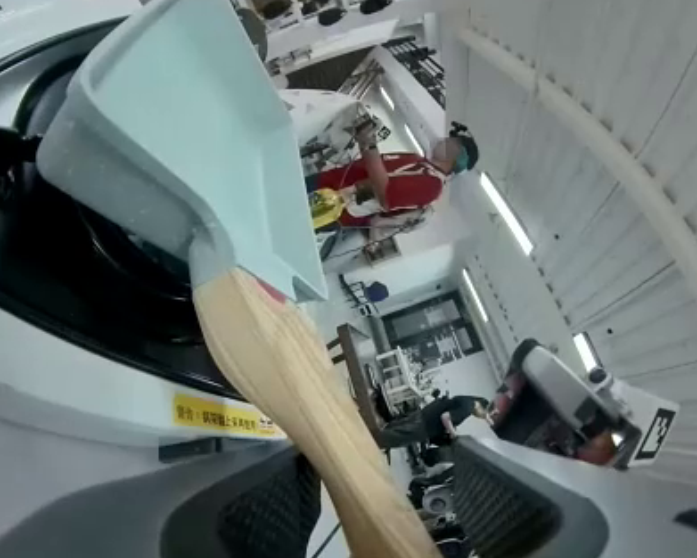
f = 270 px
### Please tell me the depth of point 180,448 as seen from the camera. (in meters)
0.126 m

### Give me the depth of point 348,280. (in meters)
5.096 m

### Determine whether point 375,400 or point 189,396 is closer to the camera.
point 189,396

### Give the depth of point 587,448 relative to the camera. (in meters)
0.146 m

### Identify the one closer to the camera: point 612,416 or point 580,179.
point 612,416

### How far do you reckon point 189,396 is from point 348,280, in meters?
4.982 m

